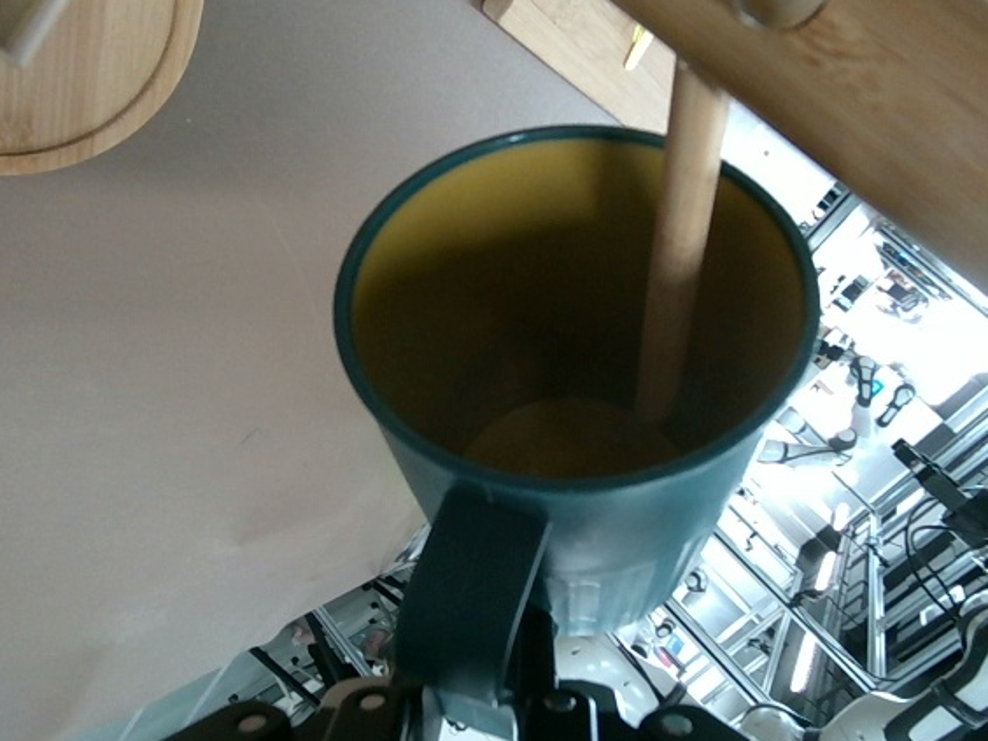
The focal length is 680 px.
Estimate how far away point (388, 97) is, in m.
0.385
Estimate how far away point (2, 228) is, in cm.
28.6
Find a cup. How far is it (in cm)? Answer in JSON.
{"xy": [493, 284], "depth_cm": 16.6}
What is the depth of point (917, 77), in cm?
7.5
